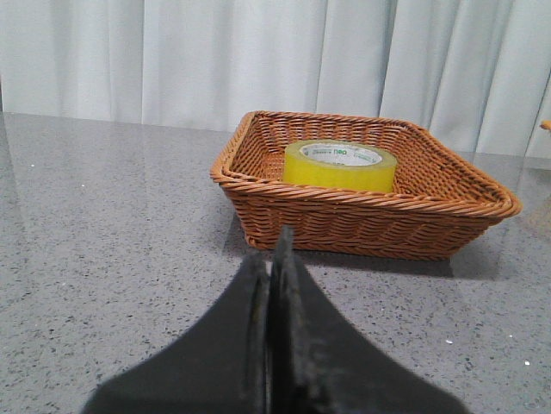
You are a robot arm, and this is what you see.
Comparing how far pixel (364,368) and pixel (411,106) are from the camera, the nearer is pixel (364,368).
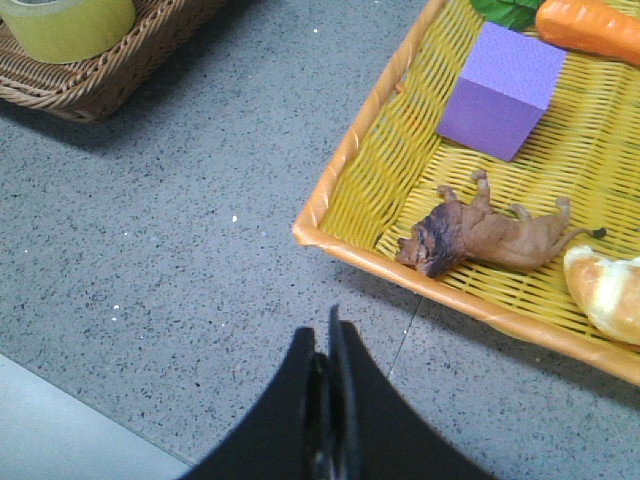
Comparing how far pixel (86,391) and pixel (375,65) are from the camera, the nearer is pixel (86,391).
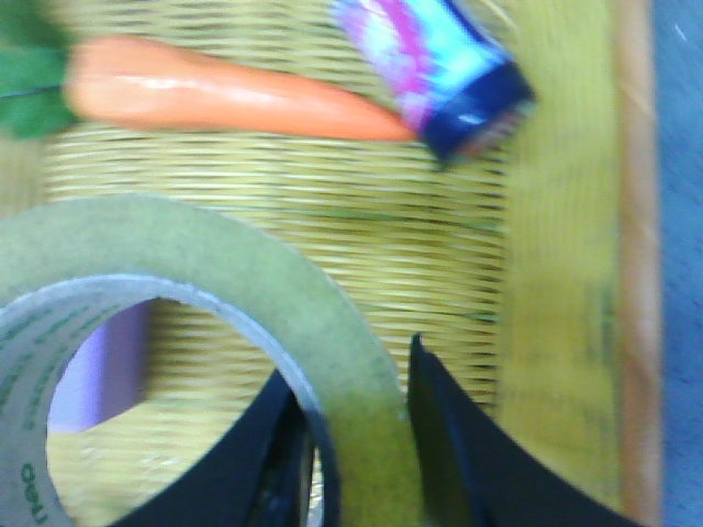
Comparing how far pixel (270,410) and pixel (610,371) are from the camera, the nearer is pixel (270,410).
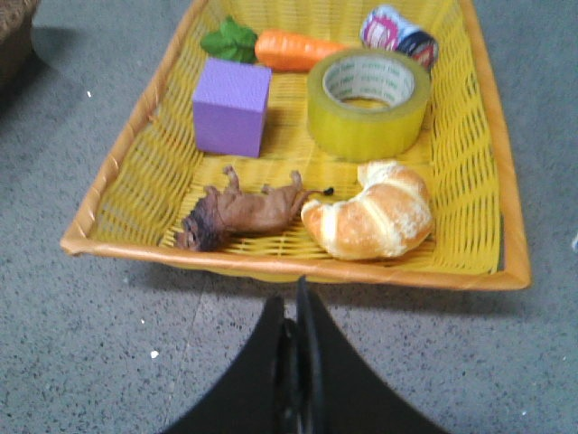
Comparing how far pixel (433,62) and pixel (122,397) are from the camera, the nearer is pixel (122,397).
